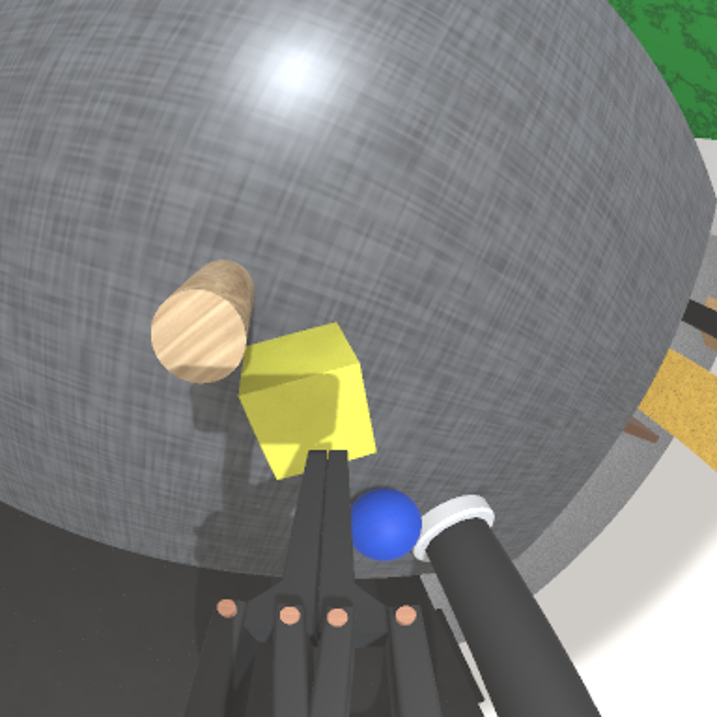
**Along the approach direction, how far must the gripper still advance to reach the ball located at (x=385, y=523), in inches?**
Approx. 1.7 in

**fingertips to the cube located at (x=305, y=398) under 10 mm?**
No

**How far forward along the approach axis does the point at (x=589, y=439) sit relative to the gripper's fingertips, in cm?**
Approx. 15.0 cm

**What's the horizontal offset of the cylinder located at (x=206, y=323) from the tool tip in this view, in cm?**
Left by 3.8 cm

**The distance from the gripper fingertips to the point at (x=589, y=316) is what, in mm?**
Approx. 243 mm

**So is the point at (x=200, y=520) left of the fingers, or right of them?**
Left

